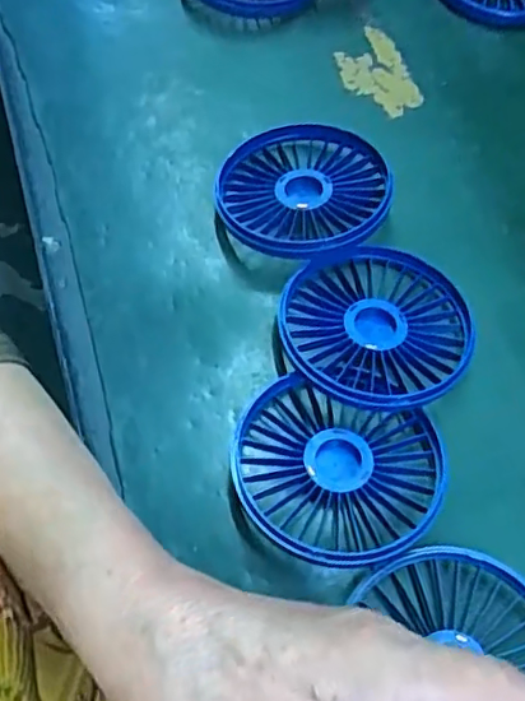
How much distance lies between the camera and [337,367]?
0.32 meters

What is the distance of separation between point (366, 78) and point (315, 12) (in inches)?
2.37

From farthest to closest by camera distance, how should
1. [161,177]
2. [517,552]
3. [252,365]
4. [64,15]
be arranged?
1. [64,15]
2. [161,177]
3. [252,365]
4. [517,552]

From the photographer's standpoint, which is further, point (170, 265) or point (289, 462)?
point (170, 265)

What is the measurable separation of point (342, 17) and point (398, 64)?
5.1cm

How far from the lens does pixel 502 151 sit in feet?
1.28

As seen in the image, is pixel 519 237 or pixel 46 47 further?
pixel 46 47

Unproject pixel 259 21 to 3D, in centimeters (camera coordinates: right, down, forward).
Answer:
(-0.2, -20.0, 42.3)

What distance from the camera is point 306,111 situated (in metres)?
0.39

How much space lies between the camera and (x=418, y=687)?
0.631 ft

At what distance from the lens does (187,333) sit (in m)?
0.33

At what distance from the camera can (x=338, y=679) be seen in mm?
188

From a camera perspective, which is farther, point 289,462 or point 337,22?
point 337,22

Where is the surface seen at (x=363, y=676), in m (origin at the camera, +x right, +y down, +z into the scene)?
(0.027, 0.085, 0.190)

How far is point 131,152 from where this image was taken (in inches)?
14.81

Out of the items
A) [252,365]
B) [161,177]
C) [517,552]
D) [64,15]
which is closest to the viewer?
[517,552]

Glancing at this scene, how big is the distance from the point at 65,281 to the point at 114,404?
71 mm

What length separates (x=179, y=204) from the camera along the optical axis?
1.206 ft

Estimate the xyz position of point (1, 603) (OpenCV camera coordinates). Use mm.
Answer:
(-84, 82, 237)

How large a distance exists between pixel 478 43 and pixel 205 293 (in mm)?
242

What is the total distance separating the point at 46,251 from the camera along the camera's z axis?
0.35 meters

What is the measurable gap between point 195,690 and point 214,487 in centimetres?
12.3

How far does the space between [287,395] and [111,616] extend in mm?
142
